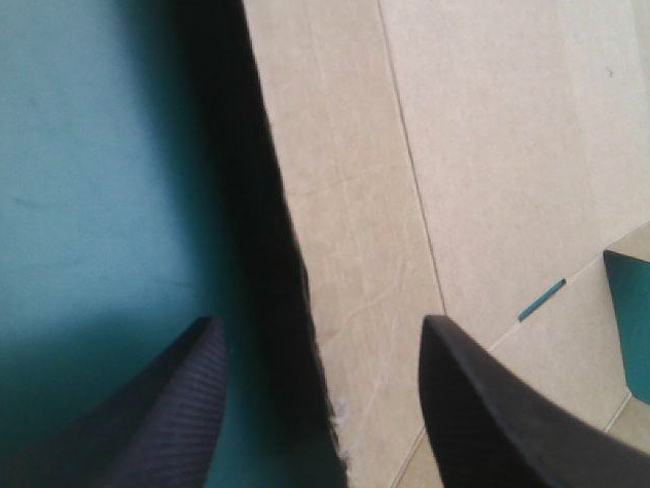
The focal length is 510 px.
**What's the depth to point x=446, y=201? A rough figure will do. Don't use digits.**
twenty-three centimetres

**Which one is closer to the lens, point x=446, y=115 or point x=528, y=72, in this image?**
point x=446, y=115

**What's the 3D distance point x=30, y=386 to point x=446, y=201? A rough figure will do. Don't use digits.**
eighteen centimetres

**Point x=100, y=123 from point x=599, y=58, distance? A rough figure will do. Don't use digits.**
thirty-four centimetres

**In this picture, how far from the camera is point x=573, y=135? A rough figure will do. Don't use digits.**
thirty-two centimetres

